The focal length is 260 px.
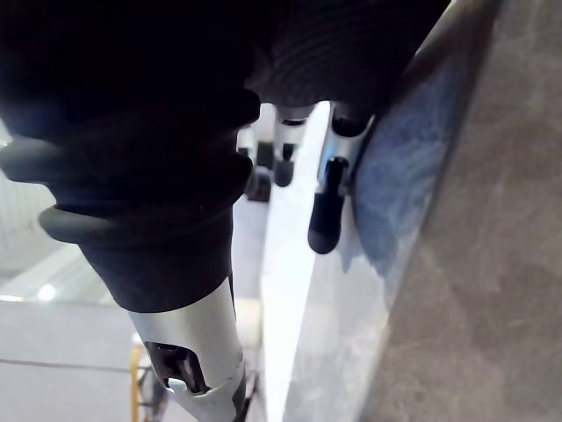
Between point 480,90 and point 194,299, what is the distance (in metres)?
0.10

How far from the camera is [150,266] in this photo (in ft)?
0.21

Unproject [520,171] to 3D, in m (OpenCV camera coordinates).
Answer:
(0.068, -0.014, 0.073)

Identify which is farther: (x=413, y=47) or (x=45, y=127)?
(x=413, y=47)

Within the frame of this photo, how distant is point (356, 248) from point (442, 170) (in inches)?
1.90

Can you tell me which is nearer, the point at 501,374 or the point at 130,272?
the point at 130,272

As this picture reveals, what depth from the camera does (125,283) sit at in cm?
6.7

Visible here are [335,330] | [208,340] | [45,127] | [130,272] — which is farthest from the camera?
[335,330]

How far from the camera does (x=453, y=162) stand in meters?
0.07

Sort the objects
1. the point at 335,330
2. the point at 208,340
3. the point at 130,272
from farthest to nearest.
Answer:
the point at 335,330 > the point at 208,340 > the point at 130,272

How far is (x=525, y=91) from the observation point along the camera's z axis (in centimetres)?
6.7

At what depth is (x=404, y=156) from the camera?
0.285 feet

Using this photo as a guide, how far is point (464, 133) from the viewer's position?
72mm

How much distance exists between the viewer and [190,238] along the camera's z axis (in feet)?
0.21

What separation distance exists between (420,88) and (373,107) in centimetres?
1.4

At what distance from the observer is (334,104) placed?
88 millimetres

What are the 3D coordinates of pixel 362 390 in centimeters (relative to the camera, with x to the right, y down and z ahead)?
(3.5, 6.8, 10.6)

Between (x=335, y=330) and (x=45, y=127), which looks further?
(x=335, y=330)

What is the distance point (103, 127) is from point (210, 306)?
55 millimetres

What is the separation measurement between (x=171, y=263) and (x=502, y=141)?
3.63 inches

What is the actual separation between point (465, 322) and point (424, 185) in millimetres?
51

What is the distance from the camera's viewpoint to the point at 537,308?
0.09 metres

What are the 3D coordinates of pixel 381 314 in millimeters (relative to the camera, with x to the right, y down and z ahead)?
(37, 32, 92)
